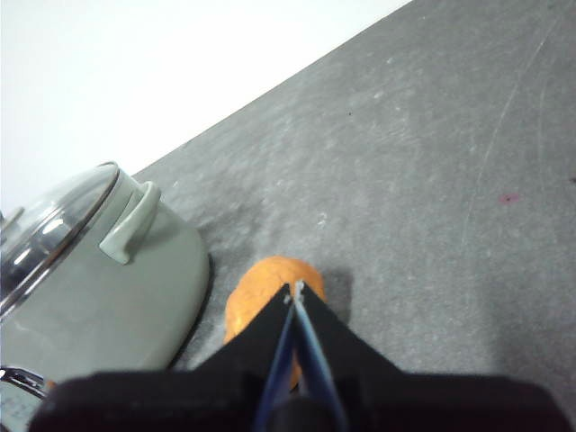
1. How far forward must the end effector still travel before its fingertips draw level with the lid located at x=39, y=233?
a) 0.116 metres
b) 0.180 metres
b
2. How big is the sideways gap from the hand to the lid located at x=39, y=233, and which way?
a) 0.202 metres to the left
b) 0.202 metres to the right
a
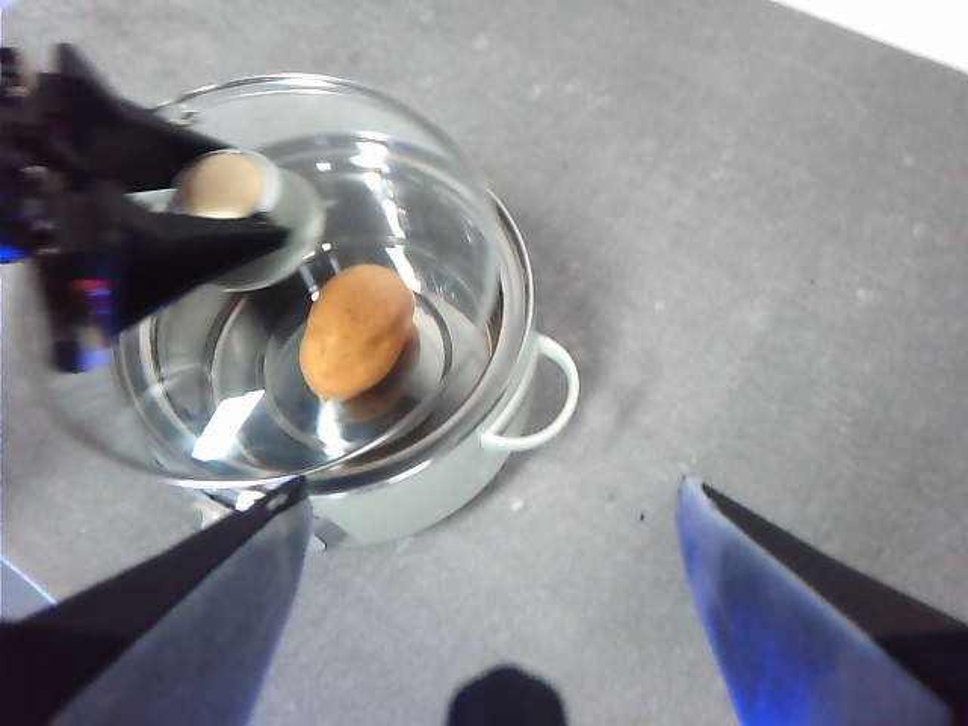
3. How far forward must the end effector still travel before its fingertips draw level with the potato located at x=360, y=313?
a) 0.185 metres
b) 0.281 metres
c) 0.122 metres
b
4. How big is the sideways gap from the hand to the potato located at x=360, y=313, and which way?
a) 0.082 metres to the left
b) 0.082 metres to the right
a
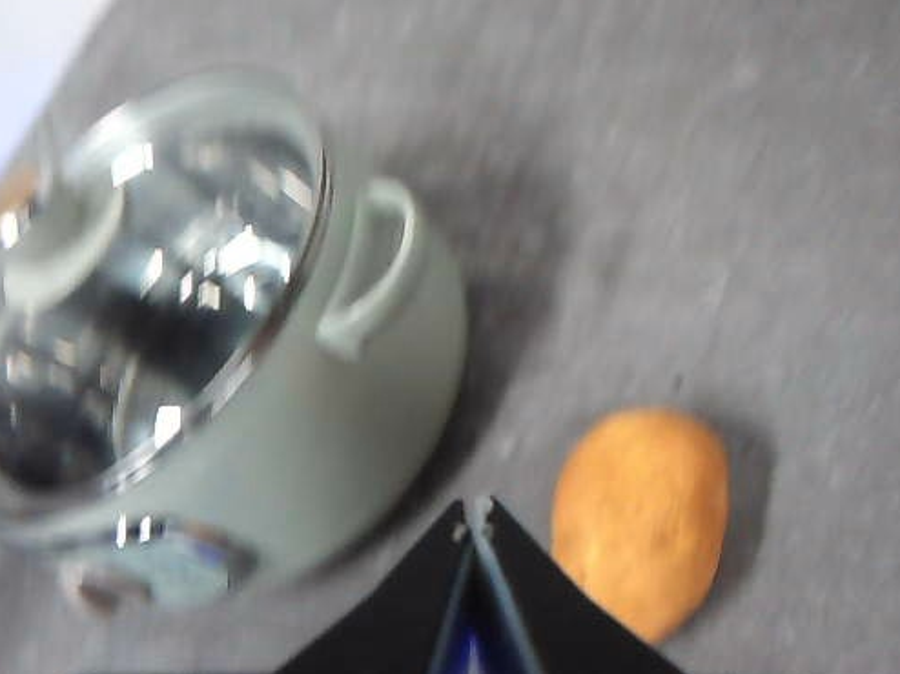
5. How far forward must the end effector still travel before its fingertips draw level with the lid located at x=135, y=281?
a) 0.327 metres
b) 0.189 metres
a
6. How big is the sideways gap from the hand to the pot located at x=139, y=408, and which way?
a) 0.192 metres to the left
b) 0.192 metres to the right
a
